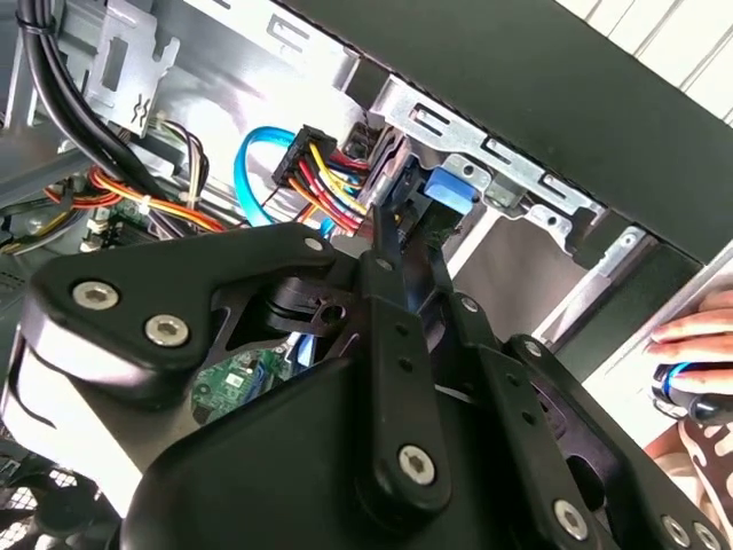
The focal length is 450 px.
Can you tell how far the spot at pixel (196, 80) is from the camera?
(A) 0.538 m
(B) 0.290 m
(C) 0.997 m
(D) 1.849 m

B

Can you tell how far the spot at pixel (415, 63) is from the camera?
(A) 0.075 m
(B) 0.204 m
(C) 0.336 m
(D) 0.124 m

D

Can you tell how far the spot at pixel (629, 150) is from the camera?
(A) 0.082 m
(B) 0.031 m
(C) 0.132 m
(D) 0.050 m

C

Can you tell how far the spot at pixel (87, 369) is from the camera?
(A) 0.033 m
(B) 0.066 m
(C) 0.047 m

B

Can you tell how far the spot at pixel (401, 235) is from the camera?
(A) 0.335 m
(B) 0.164 m

B

Can you tell how far the spot at pixel (290, 259) is from the camera?
(A) 0.101 m
(B) 0.055 m
(C) 0.030 m

A

From where this photo was taken, how far away is the spot at pixel (26, 413)?
(A) 0.142 m
(B) 0.076 m

B

dist the spot at pixel (196, 80) to the spot at pixel (415, 63)?
(A) 0.217 m
(B) 0.307 m

A

